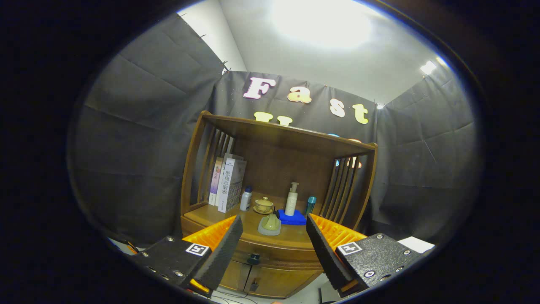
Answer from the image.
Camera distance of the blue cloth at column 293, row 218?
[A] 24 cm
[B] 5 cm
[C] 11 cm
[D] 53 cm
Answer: D
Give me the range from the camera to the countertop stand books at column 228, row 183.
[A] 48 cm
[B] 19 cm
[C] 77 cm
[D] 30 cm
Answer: A
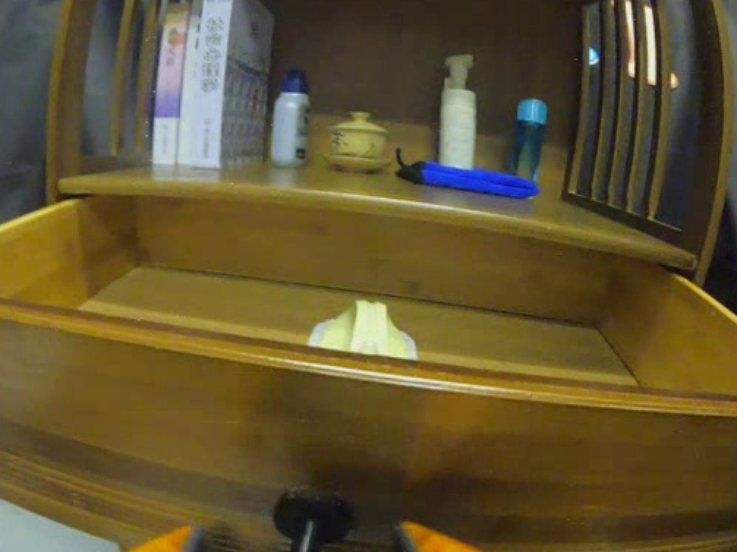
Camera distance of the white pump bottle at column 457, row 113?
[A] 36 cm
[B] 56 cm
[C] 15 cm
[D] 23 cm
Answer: B
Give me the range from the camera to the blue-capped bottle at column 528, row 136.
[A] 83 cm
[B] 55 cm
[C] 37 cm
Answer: B
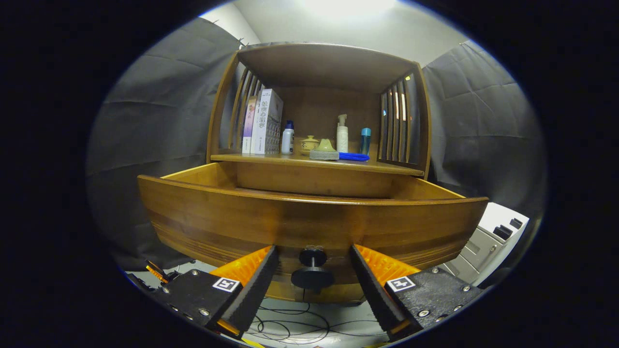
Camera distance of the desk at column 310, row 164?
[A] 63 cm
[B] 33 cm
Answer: B
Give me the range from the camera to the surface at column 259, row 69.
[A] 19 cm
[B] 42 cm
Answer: B
